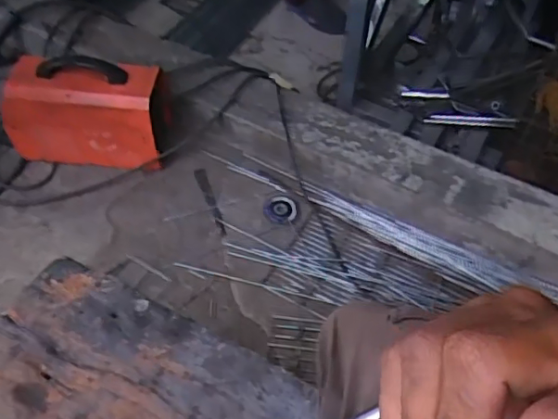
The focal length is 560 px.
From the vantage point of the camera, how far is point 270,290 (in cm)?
110.1

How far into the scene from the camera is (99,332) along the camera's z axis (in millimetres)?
622

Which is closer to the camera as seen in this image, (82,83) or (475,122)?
(82,83)

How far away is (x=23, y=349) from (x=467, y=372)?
55.6 centimetres

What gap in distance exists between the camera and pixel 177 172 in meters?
1.258

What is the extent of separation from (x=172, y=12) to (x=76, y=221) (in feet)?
3.564

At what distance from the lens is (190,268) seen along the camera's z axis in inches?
44.48

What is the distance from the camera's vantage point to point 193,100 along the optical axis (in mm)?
1257

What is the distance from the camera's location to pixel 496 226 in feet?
3.569

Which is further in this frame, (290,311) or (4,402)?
(290,311)

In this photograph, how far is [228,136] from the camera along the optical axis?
1308 millimetres

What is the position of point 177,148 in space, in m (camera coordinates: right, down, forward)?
(-0.229, -0.137, 1.270)

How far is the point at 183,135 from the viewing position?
4.310ft

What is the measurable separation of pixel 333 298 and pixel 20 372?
62.0 cm

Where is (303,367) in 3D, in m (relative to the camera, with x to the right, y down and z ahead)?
(0.044, 0.280, 1.000)

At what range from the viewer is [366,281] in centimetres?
110.8

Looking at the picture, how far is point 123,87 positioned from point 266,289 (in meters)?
0.497

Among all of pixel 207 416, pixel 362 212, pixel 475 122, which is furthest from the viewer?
pixel 475 122

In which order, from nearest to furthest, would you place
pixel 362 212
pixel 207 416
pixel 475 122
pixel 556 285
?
pixel 207 416, pixel 556 285, pixel 362 212, pixel 475 122

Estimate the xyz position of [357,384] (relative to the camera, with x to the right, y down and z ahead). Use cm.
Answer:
(8.1, 18.1, 58.4)

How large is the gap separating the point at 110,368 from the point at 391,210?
74.0 cm

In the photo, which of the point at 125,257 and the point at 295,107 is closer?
the point at 125,257

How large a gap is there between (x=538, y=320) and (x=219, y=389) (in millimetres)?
440
